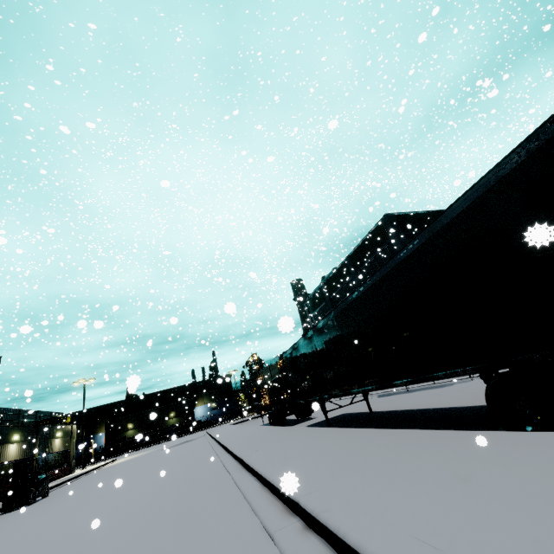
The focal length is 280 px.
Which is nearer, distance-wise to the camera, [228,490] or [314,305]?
[228,490]

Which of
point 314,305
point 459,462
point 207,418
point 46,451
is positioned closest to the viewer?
point 459,462

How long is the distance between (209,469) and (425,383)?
1112 cm

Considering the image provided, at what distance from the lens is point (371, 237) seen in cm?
3066

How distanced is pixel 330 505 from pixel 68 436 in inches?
1585

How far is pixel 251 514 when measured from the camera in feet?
14.2

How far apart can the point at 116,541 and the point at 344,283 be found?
34.3 meters

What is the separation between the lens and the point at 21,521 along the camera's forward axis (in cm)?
1025

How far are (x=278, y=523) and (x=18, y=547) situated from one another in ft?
25.1

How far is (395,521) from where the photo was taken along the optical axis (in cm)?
239

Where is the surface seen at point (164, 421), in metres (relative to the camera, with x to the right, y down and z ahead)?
(-23.61, 30.36, 58.34)

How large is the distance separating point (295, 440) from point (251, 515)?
4316mm

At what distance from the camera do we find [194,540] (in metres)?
3.95

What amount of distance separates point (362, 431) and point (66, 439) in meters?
37.6

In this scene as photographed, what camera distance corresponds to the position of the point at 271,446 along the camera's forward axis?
859cm

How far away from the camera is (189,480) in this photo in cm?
849

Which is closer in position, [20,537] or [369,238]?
[20,537]

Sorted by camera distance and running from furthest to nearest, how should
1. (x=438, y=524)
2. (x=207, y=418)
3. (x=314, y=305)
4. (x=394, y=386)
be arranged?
(x=207, y=418)
(x=314, y=305)
(x=394, y=386)
(x=438, y=524)

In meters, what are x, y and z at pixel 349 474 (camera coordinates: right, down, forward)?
(1.02, 2.79, 3.91)

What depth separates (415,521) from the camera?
7.55 feet

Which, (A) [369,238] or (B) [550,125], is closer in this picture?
(B) [550,125]

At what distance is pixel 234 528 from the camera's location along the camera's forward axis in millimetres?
3959

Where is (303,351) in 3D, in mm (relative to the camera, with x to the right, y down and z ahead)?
(1271, 3605, 13336)
